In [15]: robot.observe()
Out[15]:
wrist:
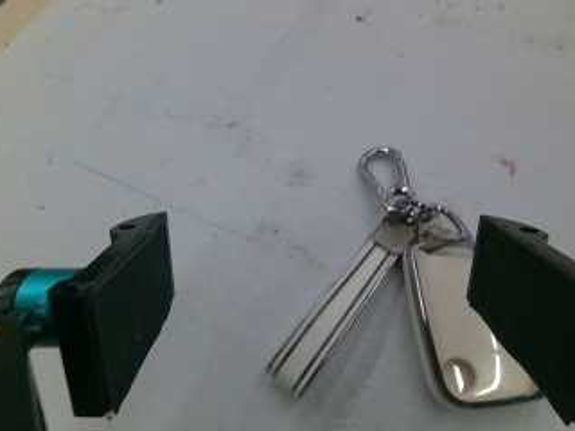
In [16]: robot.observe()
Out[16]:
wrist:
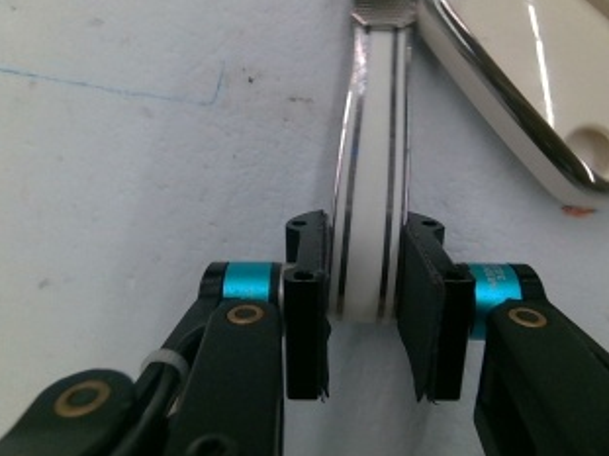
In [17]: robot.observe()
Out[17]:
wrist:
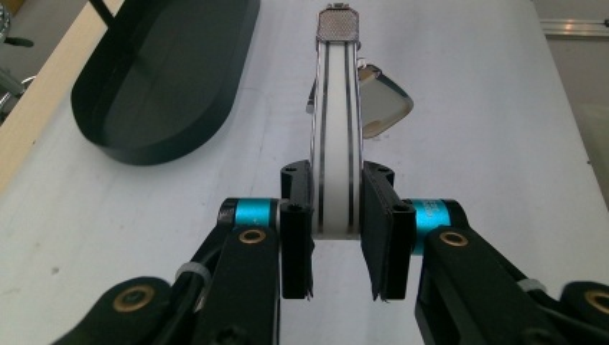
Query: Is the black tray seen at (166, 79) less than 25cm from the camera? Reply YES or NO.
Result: NO.
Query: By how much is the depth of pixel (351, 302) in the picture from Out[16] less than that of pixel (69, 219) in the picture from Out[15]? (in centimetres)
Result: 13.0cm.
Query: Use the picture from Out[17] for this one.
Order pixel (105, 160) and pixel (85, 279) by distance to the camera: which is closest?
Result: Pixel (85, 279).
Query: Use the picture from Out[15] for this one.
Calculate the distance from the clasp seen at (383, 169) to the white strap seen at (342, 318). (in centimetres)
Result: 8.3cm.
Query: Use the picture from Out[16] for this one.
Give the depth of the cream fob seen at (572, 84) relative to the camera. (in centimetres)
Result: 10.5cm.
